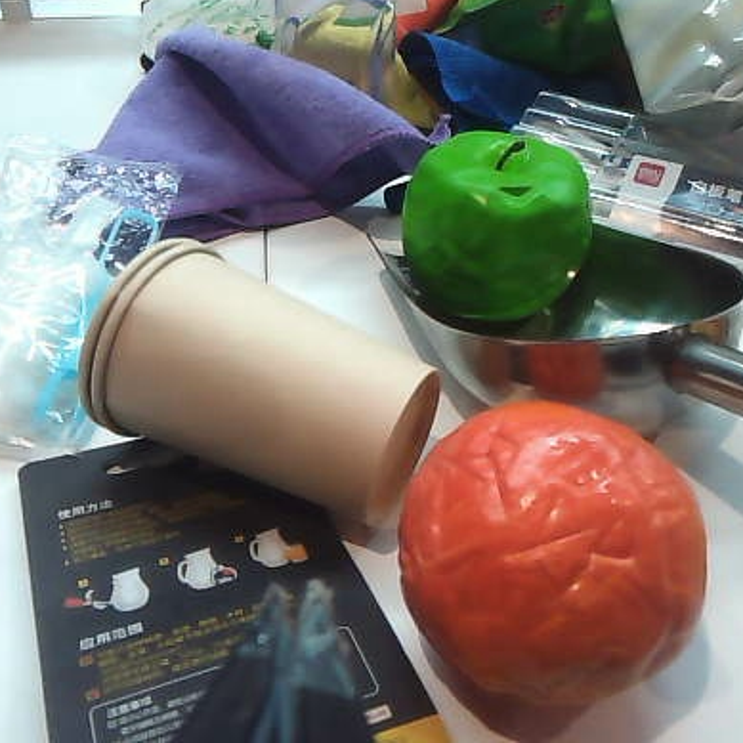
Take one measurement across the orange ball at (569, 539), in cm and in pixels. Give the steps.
True span ≈ 7.5 cm
Edges: (423, 636), (678, 468)
Span in pixels = √((678 - 423)² + (636 - 468)²) = 305 px
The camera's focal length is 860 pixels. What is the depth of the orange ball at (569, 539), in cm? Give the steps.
Depth = focal length · true span / span in pixels = 860 · 7.5 / 305 = 21.1 cm
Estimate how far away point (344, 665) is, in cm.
23.2
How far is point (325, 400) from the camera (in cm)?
25.7
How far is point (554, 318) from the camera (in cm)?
36.2
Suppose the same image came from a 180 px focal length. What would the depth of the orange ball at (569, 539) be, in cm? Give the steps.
Depth = focal length · true span / span in pixels = 180 · 7.5 / 305 = 4.4 cm
